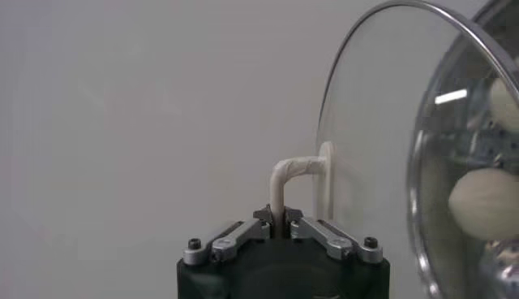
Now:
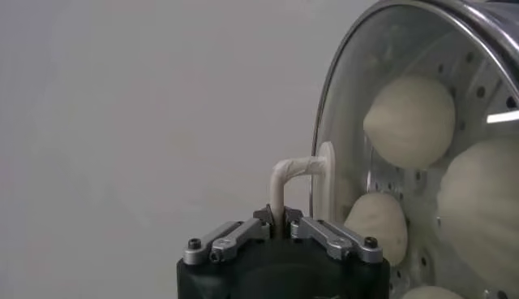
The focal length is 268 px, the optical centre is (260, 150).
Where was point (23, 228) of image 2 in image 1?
[131, 185]
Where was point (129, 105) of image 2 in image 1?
[228, 87]
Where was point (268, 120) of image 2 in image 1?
[353, 111]
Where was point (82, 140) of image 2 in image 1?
[186, 114]
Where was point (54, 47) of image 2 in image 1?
[173, 34]
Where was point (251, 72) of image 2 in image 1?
[340, 65]
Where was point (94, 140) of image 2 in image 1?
[196, 115]
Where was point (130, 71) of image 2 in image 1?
[232, 57]
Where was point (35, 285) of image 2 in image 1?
[135, 235]
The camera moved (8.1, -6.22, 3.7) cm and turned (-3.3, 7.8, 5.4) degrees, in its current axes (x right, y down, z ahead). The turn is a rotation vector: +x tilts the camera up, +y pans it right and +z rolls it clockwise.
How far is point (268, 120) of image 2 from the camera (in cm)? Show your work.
In image 1: (353, 111)
Lens distortion: small
Corrected for the turn = (353, 111) rotated by (3.3, -7.8, -5.4) degrees = (310, 90)
Parallax in x = 310 - 268 = 42 px
Pixels from centre = 310 - 260 = 50 px
Depth = (focal length * move right - pixels from centre * move ahead) / parallax = (268 * 8.1 - 50 * 3.7) / 42 = (2170.8 - 185) / 42 = 1985.8 / 42 = 47.3 cm
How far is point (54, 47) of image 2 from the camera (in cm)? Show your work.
In image 1: (173, 34)
Lens distortion: small
Corrected for the turn = (173, 34) rotated by (3.3, -7.8, -5.4) degrees = (115, 19)
Parallax in x = 115 - 54 = 61 px
Pixels from centre = 115 - 260 = -145 px
Depth = (focal length * move right - pixels from centre * move ahead) / parallax = (268 * 8.1 - (-145) * 3.7) / 61 = (2170.8 - (-536.5)) / 61 = 2707.3 / 61 = 44.4 cm
